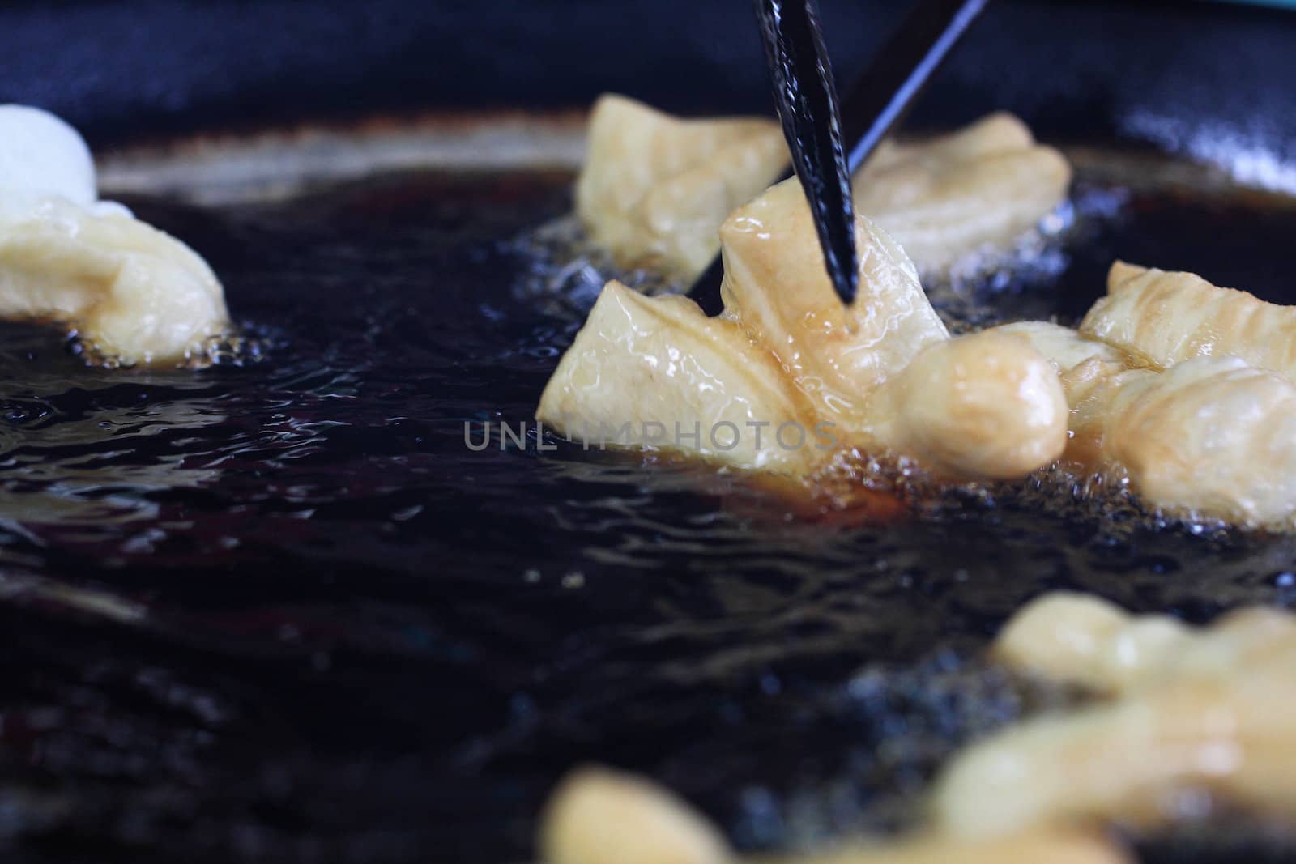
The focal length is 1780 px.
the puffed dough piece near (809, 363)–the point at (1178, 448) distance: 0.062 metres
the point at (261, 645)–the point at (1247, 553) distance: 0.152 metres
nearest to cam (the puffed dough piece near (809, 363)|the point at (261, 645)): The point at (261, 645)
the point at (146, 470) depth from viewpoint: 0.301 metres
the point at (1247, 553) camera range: 0.280 metres
